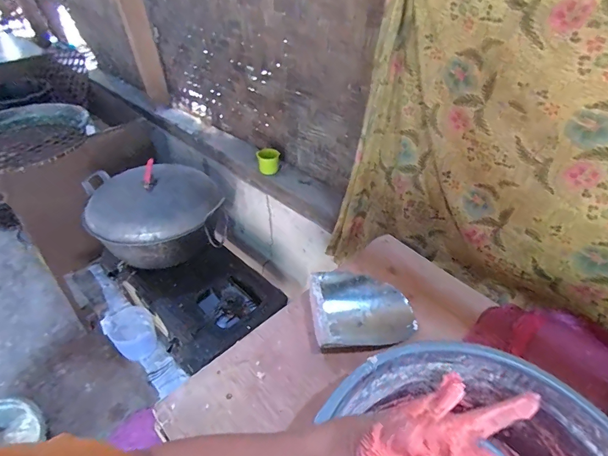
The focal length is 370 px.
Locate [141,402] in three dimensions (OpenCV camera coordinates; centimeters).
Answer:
(-69.5, 74.7, 160.1)

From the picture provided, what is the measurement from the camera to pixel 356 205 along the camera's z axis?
107.3cm

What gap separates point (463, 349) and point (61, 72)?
2411mm

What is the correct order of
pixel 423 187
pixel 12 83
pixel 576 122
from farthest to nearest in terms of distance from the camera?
pixel 12 83, pixel 423 187, pixel 576 122

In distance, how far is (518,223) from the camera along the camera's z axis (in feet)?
2.560

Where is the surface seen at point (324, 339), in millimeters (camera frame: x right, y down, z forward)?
(36, 202, 677)

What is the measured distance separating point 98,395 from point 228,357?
1.494m

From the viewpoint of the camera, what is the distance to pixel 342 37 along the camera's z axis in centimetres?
100.0

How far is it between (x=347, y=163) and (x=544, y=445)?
0.868 meters

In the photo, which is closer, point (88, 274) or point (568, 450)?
point (568, 450)

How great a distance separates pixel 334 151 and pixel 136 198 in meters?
0.705

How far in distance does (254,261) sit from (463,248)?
0.937 meters

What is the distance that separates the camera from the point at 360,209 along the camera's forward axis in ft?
3.531

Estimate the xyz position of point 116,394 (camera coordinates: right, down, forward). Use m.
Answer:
(-0.917, 0.818, 1.835)

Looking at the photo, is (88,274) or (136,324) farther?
(88,274)

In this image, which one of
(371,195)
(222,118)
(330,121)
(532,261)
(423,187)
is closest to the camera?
(532,261)

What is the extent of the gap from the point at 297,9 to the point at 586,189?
2.687 ft

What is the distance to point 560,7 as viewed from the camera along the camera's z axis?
555mm

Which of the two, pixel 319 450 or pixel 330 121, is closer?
pixel 319 450

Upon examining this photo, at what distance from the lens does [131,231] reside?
4.029 feet

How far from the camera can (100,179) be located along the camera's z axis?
153.9 cm

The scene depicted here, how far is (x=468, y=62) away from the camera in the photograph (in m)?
0.692

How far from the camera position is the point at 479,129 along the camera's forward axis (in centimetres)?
73.4
